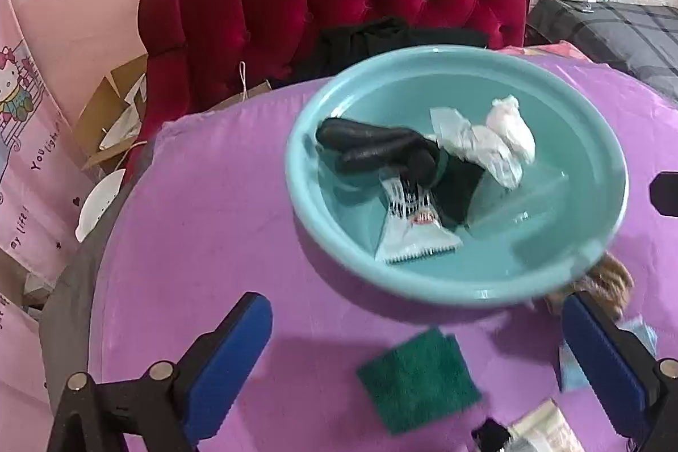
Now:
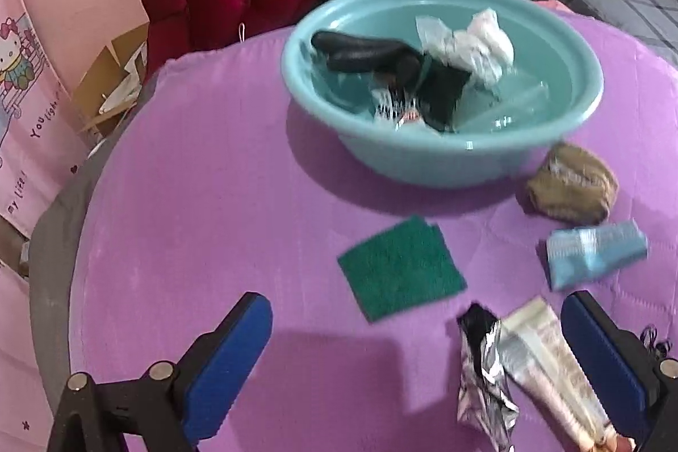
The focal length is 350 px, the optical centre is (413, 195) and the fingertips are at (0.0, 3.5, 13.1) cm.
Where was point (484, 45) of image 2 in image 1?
[505, 145]
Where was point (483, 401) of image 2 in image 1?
out of view
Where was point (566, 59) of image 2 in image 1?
[590, 151]
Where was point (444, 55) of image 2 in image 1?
[461, 151]
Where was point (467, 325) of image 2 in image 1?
[481, 438]
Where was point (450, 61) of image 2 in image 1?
[467, 157]
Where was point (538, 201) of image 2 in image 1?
[553, 308]
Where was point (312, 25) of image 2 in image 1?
[317, 110]
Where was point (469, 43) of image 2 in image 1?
[489, 143]
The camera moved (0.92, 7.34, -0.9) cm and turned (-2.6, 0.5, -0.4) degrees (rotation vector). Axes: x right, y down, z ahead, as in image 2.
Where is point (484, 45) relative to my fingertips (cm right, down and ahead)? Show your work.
Same point in image 1: (505, 145)
Lens distortion: too large to triangulate
Depth by eye ≈ 26.5 cm
Right of the camera ≈ 5.9 cm
Down from the camera ≈ -12.4 cm
From the fingertips = (right, down, depth) - fingertips = (5.9, -12.4, 26.5) - (0.0, 3.5, 13.1) = (5.9, -15.9, 13.4) cm
Would the fingertips close on that exact spot? no
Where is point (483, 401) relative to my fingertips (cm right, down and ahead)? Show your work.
Same point in image 1: out of view, so can't triangulate
Depth by eye ≈ 17.6 cm
Right of the camera ≈ 4.1 cm
Down from the camera ≈ 12.1 cm
From the fingertips = (right, down, depth) - fingertips = (4.1, 12.1, 17.6) - (0.0, 3.5, 13.1) = (4.1, 8.6, 4.5) cm
Would the fingertips close on that exact spot? no
